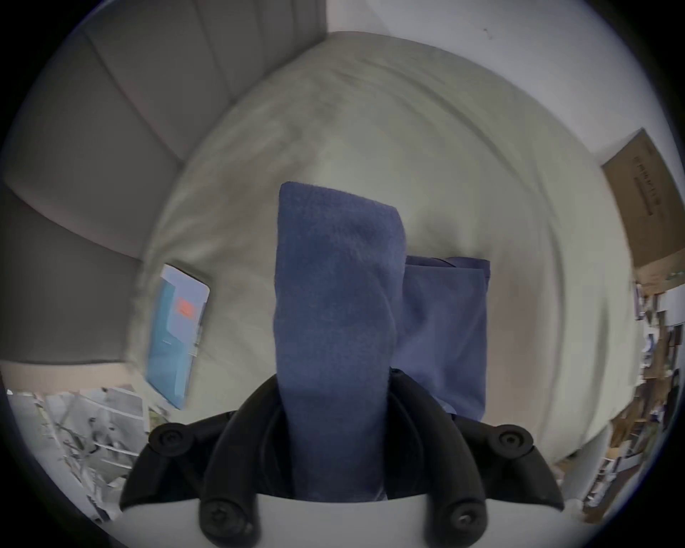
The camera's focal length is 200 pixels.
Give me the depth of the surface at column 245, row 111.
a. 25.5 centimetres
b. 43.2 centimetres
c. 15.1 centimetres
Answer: a.
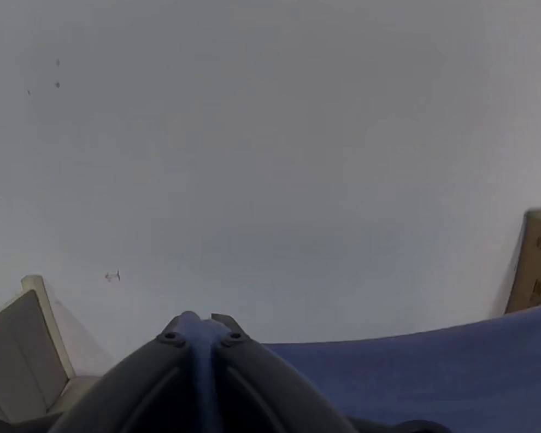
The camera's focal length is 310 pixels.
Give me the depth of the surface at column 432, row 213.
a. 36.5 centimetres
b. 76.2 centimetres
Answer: b.
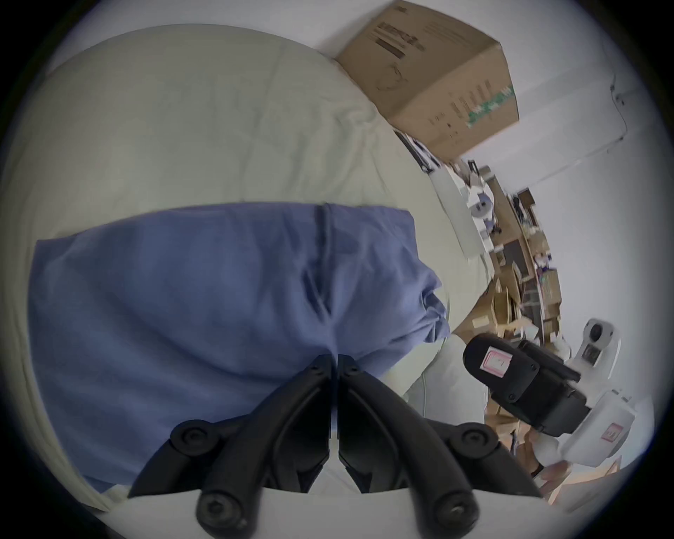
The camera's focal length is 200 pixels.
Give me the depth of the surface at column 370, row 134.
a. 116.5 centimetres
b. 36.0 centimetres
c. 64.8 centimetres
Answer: b.
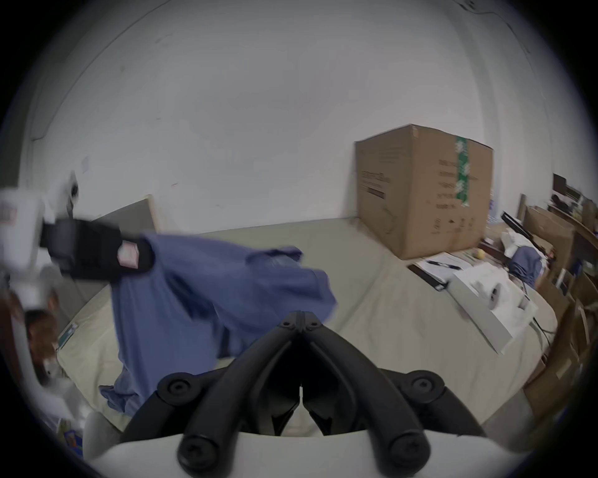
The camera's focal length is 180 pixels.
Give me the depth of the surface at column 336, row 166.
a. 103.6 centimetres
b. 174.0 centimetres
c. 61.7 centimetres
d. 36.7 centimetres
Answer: a.
